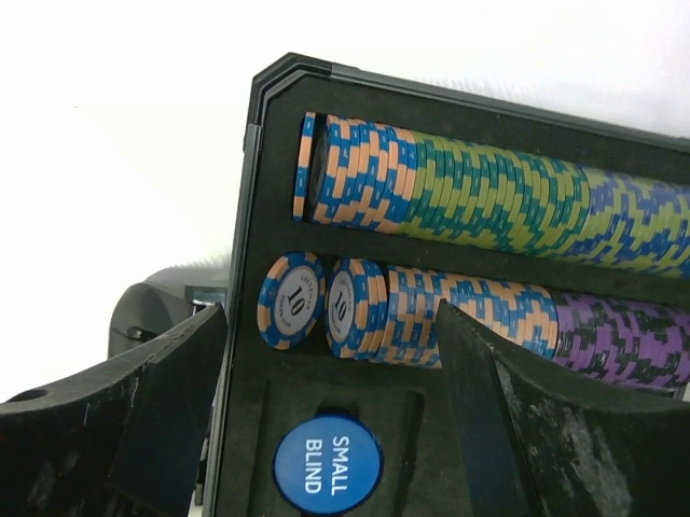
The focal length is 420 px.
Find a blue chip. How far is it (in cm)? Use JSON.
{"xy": [327, 462], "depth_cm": 19.4}
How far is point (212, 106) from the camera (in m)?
0.20
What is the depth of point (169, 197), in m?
0.20
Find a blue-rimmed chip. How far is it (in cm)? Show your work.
Position in the image: (293, 290)
Edges: (284, 349), (298, 252)
Apparent span = sqrt((298 - 284)^2 + (349 - 252)^2) = 98 px
Actual span ≈ 3.9 cm
Depth = focal length * actual span / apparent span = 420 * 3.9 / 98 = 16.7 cm
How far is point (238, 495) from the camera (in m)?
0.18
